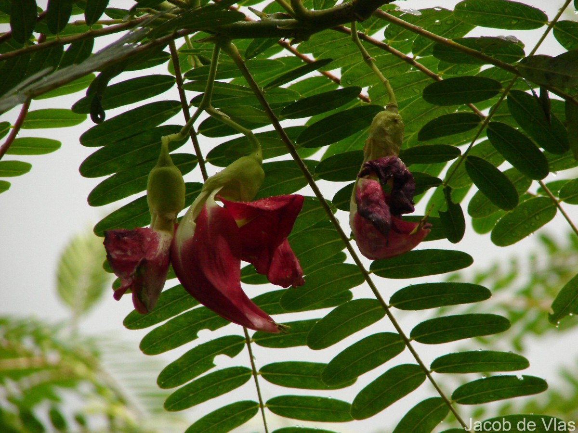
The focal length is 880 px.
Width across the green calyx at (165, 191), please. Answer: About 1.1 cm
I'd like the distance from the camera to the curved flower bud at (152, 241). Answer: About 24.0 cm
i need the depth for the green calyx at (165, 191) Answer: About 25.7 cm
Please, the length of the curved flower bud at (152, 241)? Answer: About 4.6 cm
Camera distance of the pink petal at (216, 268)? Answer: About 23.4 cm
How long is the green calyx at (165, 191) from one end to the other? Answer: About 2.6 cm
